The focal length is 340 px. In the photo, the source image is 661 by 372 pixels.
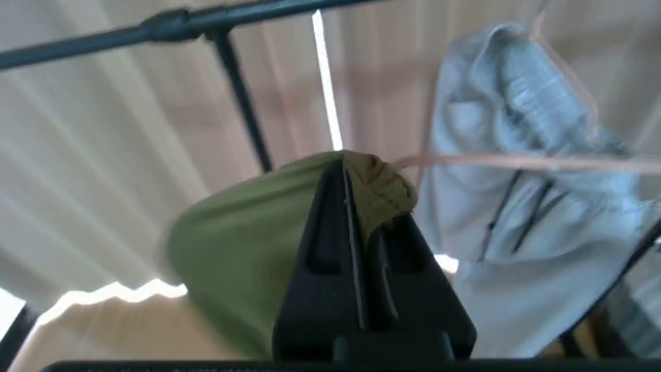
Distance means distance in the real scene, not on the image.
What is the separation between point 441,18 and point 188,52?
0.461 metres

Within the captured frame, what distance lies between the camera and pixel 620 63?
667mm

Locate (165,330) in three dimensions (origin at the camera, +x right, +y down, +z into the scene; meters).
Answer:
(-0.617, 0.556, 1.283)

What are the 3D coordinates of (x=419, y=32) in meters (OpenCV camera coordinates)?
(0.171, -0.281, 0.609)

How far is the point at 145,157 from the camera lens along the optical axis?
80.2 centimetres

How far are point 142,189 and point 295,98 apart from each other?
502mm

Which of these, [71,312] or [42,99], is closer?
[42,99]

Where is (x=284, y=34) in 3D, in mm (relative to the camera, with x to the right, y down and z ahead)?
(-74, -270, 595)

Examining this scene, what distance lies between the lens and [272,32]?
59.2cm

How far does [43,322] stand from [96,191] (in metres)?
0.939

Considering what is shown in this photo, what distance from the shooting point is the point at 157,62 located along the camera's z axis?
0.631 meters

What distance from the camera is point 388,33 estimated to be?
60.2 cm

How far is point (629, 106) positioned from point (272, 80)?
793mm

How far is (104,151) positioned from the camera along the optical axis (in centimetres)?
78.0

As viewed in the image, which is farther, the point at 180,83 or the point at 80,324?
the point at 80,324

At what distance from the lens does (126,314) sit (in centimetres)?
134.6

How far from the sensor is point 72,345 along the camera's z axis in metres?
1.297

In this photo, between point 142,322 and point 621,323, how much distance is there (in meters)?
1.595

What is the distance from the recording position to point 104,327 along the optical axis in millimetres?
1324

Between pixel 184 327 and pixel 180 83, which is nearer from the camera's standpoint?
pixel 180 83

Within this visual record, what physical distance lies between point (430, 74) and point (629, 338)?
2.929 ft
